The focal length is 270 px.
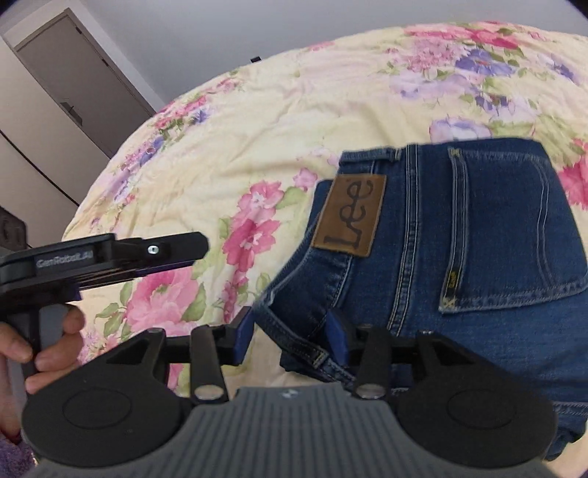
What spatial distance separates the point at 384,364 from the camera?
0.07 m

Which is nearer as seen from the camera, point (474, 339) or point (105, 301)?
point (474, 339)

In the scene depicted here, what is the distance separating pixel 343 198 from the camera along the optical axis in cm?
23.9

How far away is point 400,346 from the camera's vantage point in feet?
0.28

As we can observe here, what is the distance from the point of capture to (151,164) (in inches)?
22.74

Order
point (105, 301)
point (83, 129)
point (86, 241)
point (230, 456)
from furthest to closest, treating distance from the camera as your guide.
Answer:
point (83, 129), point (105, 301), point (86, 241), point (230, 456)

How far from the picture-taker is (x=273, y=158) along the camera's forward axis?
0.38m

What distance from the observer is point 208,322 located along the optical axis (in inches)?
10.93

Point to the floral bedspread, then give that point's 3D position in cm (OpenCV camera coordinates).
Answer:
(276, 121), at (-2.6, -21.6, 43.8)

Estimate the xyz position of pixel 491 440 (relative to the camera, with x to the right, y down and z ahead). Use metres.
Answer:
(0.040, 0.038, 0.034)

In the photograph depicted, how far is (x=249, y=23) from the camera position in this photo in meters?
1.48

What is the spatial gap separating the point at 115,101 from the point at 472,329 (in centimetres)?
305.3

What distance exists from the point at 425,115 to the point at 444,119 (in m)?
0.03

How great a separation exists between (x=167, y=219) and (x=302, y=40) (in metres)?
1.78

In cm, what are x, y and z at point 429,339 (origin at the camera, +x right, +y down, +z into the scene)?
(4.7, 3.1, 8.2)

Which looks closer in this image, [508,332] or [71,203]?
[508,332]

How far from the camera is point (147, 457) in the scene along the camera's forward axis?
34mm

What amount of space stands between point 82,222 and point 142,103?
243.7 centimetres

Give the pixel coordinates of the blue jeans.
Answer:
[459,235]
